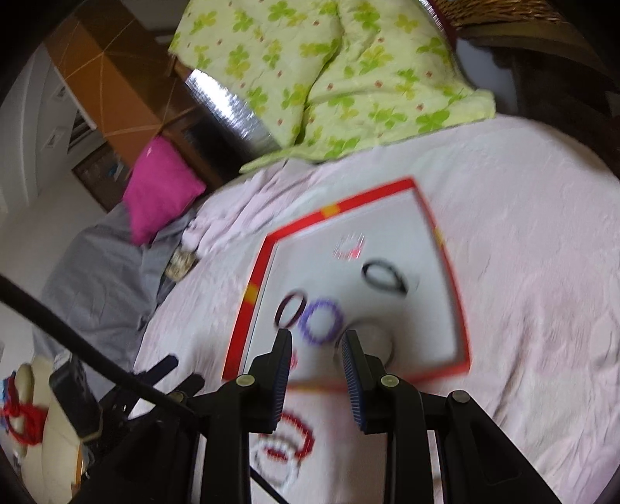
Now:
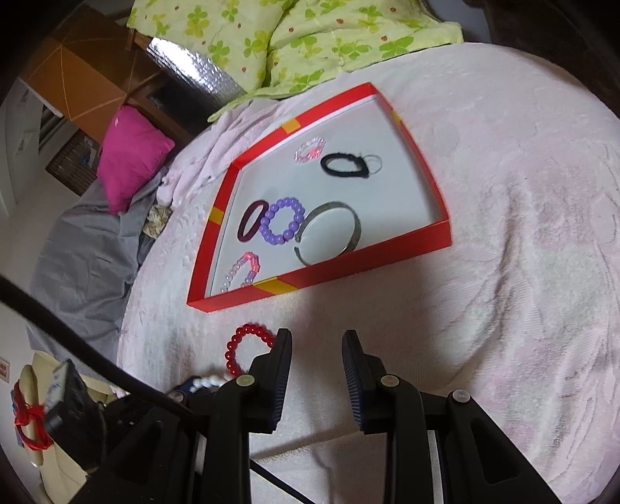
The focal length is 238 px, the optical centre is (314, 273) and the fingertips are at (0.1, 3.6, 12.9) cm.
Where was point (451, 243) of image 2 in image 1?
[468, 374]
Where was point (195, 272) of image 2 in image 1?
[230, 351]
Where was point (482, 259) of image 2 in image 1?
[489, 386]
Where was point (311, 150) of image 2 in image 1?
[351, 248]
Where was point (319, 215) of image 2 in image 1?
[357, 327]
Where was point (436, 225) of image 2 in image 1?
[459, 364]
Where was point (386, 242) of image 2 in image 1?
[417, 375]
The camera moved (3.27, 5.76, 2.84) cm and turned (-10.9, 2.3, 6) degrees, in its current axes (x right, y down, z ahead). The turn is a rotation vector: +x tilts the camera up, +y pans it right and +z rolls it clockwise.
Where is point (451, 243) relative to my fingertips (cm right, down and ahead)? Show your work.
In image 1: (468, 374)
Lens distortion: too large to triangulate
Depth ≈ 13.8 cm
Right of the camera ≈ 9.1 cm
Down from the camera ≈ -2.0 cm
From the fingertips = (right, down, depth) − fingertips = (9.1, -2.0, 13.8) − (0.1, 3.6, 12.9) = (9.0, -5.6, 0.9) cm
Between the fingers? no
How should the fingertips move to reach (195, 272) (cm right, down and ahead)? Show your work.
In image 1: (230, 351)
Lens distortion: too large to triangulate
Depth ≈ 26.2 cm
Right of the camera ≈ -14.3 cm
Down from the camera ≈ -0.1 cm
From the fingertips = (right, down, depth) − fingertips = (-14.3, -0.1, 26.2) − (0.1, 3.6, 12.9) = (-14.4, -3.7, 13.3) cm
Between the fingers? no
